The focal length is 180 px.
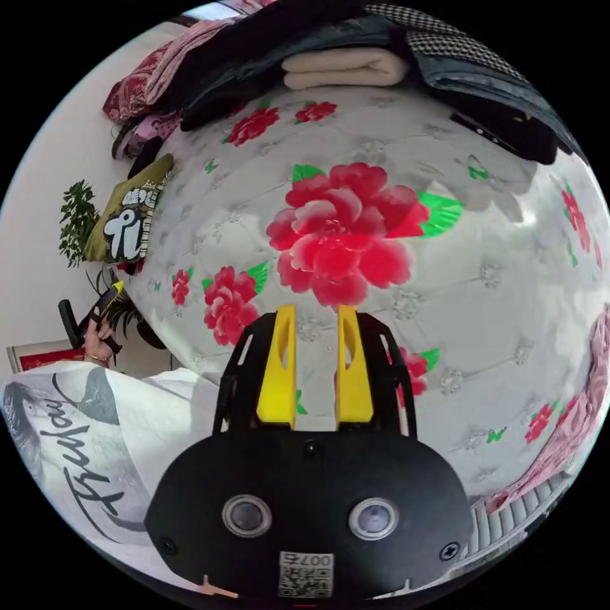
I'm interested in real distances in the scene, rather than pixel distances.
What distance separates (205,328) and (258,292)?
0.425 feet

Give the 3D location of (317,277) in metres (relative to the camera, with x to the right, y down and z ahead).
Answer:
(0.013, -0.038, 0.204)

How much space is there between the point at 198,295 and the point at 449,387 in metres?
0.40

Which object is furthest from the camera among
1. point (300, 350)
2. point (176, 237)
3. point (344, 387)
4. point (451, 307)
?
point (176, 237)

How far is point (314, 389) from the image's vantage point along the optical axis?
0.21 metres

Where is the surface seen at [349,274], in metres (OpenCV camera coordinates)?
(0.047, -0.040, 0.191)

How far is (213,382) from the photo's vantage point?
0.903 feet

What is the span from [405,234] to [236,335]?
0.844 ft

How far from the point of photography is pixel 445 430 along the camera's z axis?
14.8cm

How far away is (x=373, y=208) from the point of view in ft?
0.58

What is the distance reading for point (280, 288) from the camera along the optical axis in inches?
8.74

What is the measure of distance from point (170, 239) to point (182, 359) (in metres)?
0.28

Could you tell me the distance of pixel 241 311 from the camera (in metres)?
0.25

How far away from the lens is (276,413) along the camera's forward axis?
0.06 meters

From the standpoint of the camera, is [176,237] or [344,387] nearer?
[344,387]

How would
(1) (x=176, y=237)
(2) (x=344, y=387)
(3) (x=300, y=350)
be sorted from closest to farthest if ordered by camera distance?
(2) (x=344, y=387) → (3) (x=300, y=350) → (1) (x=176, y=237)

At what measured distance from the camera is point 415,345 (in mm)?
166

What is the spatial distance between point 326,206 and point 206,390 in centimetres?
34.4

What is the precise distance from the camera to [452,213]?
14.2 centimetres

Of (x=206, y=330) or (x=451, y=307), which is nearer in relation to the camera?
(x=451, y=307)

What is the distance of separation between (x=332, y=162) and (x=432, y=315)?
0.23m

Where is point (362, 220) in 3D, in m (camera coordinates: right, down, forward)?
(0.064, -0.102, 0.182)

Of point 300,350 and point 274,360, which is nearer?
point 274,360
